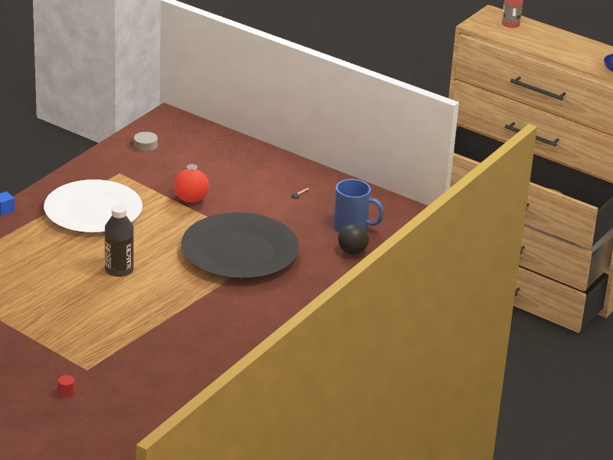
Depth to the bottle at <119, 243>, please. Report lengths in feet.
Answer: 12.5
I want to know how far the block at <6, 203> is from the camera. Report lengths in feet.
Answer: 13.2
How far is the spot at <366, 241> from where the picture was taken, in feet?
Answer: 13.0
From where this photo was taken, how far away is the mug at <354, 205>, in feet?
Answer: 13.1
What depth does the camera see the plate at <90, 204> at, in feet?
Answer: 13.4
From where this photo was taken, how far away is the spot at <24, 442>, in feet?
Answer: 11.2
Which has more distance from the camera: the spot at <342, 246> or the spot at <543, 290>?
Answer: spot at <543, 290>
